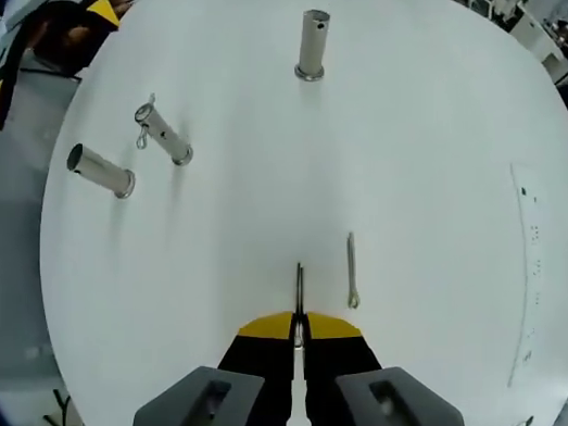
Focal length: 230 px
The distance of the cotter pin seen at (300, 291) from the spot at (361, 34) is about 27 centimetres.
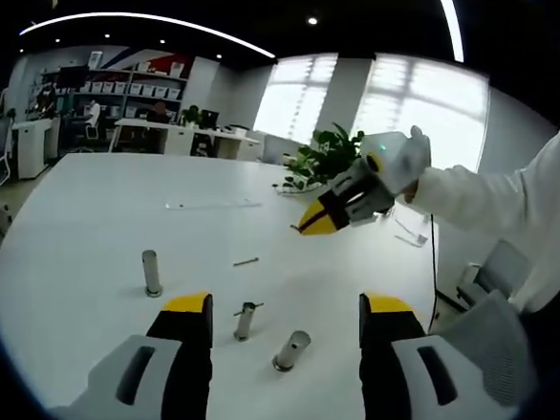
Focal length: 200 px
The distance of the thin fitted cotter seen at (247, 307) from the spot at (363, 65) is about 333 centimetres.
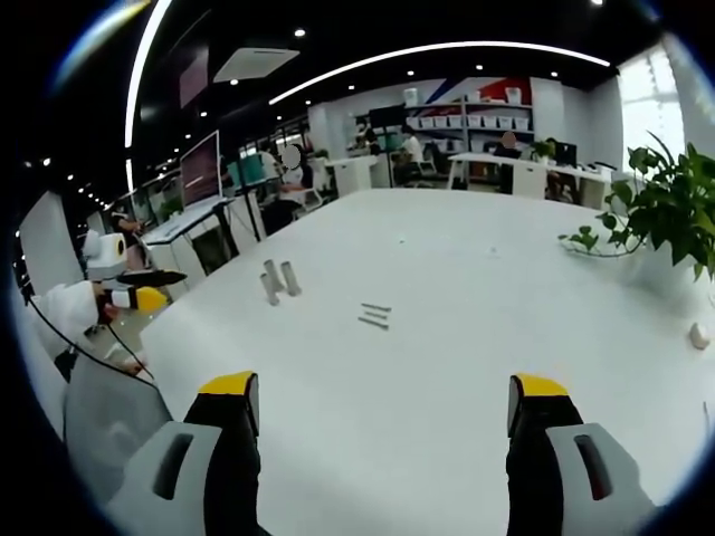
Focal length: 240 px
The distance of the spot at (308, 442) from the table seen at (374, 315) is about 21 centimetres.
